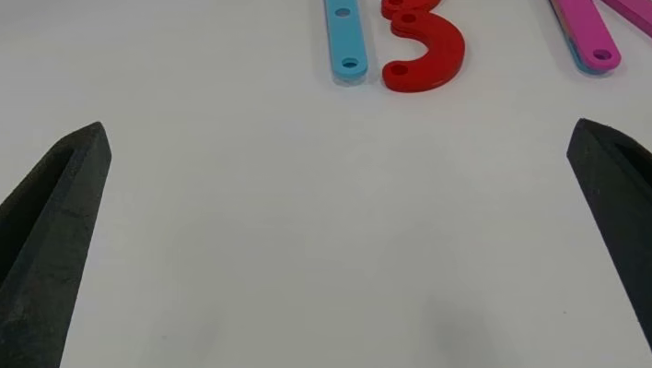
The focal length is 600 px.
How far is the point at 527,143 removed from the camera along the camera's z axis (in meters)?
0.295

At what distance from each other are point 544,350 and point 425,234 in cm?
6.6

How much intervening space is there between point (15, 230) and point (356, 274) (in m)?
0.177

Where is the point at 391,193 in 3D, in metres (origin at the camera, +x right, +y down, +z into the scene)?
(0.030, 0.004, 0.281)

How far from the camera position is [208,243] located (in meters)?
0.267

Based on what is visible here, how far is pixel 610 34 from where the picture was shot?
346 mm

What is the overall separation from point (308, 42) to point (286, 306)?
0.590ft

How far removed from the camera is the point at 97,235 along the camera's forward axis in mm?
273

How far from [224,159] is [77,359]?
117 mm

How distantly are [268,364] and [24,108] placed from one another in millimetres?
221

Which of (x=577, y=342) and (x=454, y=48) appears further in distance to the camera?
(x=454, y=48)

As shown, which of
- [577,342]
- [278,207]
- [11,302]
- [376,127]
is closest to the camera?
[11,302]

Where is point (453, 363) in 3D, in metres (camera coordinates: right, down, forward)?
(0.047, 0.066, 0.225)

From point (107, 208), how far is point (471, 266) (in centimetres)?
17.1

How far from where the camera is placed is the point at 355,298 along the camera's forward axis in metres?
0.245

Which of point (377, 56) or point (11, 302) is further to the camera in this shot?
point (377, 56)

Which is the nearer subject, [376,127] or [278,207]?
[278,207]

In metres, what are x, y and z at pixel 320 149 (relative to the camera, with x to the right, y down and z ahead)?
(-0.003, -0.017, 0.302)

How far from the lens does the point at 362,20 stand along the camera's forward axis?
0.372m

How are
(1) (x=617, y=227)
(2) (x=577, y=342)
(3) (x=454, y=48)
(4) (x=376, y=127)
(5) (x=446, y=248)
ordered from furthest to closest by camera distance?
(3) (x=454, y=48) → (4) (x=376, y=127) → (5) (x=446, y=248) → (2) (x=577, y=342) → (1) (x=617, y=227)

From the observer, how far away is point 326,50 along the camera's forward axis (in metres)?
0.355

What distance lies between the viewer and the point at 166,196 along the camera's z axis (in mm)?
287

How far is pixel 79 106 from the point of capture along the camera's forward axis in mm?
336
